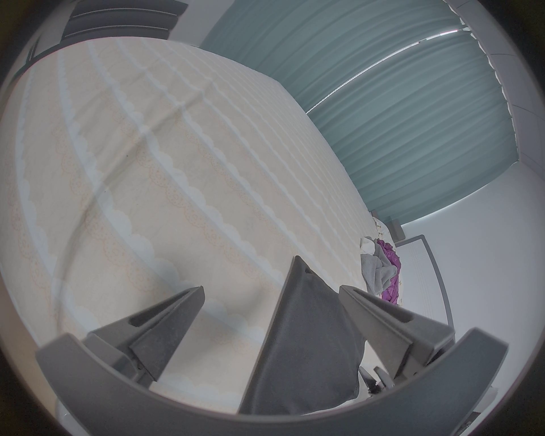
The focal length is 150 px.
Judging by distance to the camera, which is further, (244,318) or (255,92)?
(255,92)

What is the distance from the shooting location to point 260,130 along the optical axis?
12.43 inches

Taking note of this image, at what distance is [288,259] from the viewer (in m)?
0.220

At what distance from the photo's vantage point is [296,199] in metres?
0.304

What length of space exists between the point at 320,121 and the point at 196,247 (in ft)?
5.152

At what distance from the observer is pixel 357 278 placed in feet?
1.308

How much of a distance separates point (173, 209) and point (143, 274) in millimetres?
67

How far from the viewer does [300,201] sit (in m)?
0.312

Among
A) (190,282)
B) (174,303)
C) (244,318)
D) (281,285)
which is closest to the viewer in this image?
(174,303)

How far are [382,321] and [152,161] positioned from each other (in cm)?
22.2

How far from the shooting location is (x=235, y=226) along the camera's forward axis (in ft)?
0.576

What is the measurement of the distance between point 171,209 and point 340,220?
0.476 metres

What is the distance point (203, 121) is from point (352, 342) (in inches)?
19.68

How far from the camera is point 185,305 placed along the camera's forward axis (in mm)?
71

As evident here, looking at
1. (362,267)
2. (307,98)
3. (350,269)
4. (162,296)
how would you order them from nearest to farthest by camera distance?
(162,296), (350,269), (362,267), (307,98)

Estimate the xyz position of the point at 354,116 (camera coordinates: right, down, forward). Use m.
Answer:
(0.764, -0.946, 1.090)

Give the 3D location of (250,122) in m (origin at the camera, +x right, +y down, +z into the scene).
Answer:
(-0.050, -0.222, 0.301)

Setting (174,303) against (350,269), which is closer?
(174,303)

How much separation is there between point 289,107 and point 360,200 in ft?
2.785

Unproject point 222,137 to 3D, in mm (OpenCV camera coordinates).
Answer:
(-81, -132, 216)

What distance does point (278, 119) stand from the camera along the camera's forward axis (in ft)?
1.451

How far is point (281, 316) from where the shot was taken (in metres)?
0.155

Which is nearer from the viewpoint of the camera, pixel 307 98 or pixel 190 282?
pixel 190 282
